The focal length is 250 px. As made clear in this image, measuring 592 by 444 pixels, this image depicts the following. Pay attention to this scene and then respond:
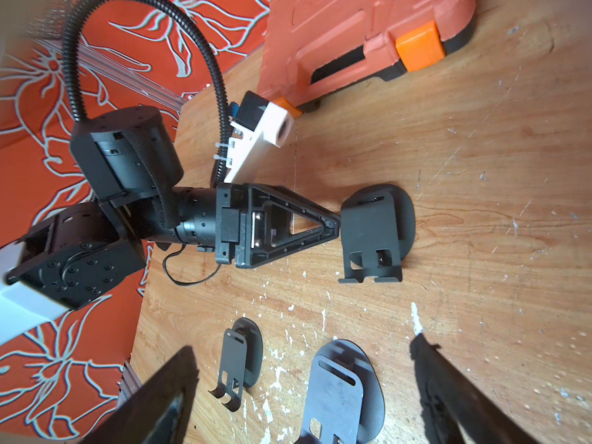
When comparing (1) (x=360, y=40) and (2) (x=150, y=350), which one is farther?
(2) (x=150, y=350)

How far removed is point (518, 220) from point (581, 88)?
9.4 centimetres

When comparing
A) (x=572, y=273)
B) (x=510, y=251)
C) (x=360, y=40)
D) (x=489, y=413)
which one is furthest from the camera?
(x=360, y=40)

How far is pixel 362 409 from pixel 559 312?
173 mm

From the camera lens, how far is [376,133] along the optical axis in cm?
27.5

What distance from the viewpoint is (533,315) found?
6.49 inches

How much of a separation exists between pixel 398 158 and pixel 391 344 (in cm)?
16.9

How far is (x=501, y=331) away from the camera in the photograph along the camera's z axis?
0.574ft

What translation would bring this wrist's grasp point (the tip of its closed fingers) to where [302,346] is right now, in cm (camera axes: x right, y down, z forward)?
(0.3, 8.9, 20.3)

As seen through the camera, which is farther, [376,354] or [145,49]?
[145,49]

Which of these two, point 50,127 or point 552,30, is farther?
point 50,127

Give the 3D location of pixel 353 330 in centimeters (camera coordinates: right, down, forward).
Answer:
(5.9, 10.4, 25.5)

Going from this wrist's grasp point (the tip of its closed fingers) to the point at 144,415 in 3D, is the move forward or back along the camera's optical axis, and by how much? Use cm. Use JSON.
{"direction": "back", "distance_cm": 2.8}

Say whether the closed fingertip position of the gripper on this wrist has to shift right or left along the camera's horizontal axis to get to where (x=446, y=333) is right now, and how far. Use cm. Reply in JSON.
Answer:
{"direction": "right", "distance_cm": 11.8}

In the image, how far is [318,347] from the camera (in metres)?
0.282

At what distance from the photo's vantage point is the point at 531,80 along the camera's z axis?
185 mm

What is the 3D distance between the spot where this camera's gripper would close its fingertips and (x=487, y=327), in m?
0.164

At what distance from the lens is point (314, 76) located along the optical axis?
0.319 metres

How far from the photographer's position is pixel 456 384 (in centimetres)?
7.1

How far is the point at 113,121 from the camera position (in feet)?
0.647

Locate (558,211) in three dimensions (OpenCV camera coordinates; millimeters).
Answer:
(181, -7, 164)

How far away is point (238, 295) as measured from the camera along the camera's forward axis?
405 millimetres

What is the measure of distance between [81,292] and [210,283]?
26.3cm

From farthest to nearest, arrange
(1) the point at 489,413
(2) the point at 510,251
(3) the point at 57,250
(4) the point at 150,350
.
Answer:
(4) the point at 150,350 → (3) the point at 57,250 → (2) the point at 510,251 → (1) the point at 489,413

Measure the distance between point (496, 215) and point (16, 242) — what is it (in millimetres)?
392

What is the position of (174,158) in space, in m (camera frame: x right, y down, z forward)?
(-0.108, -0.053, 0.223)

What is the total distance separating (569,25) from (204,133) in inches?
24.58
